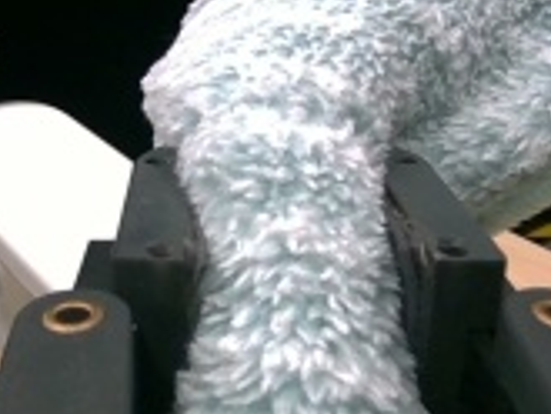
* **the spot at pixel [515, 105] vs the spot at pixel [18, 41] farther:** The spot at pixel [18, 41].
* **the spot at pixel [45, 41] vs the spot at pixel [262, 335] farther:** The spot at pixel [45, 41].
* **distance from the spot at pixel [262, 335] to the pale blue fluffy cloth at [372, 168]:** 2.8 centimetres.
